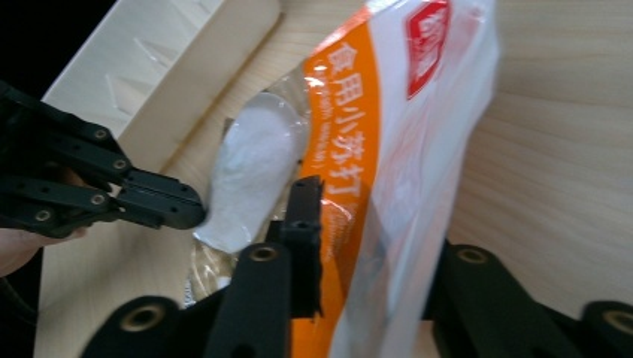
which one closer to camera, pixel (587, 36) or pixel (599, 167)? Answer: pixel (599, 167)
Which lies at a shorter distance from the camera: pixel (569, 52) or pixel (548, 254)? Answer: pixel (548, 254)
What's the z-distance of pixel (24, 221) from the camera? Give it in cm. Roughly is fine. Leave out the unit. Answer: 15
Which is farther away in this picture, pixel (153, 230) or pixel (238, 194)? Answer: pixel (153, 230)
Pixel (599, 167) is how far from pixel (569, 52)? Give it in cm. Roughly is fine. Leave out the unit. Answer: 5
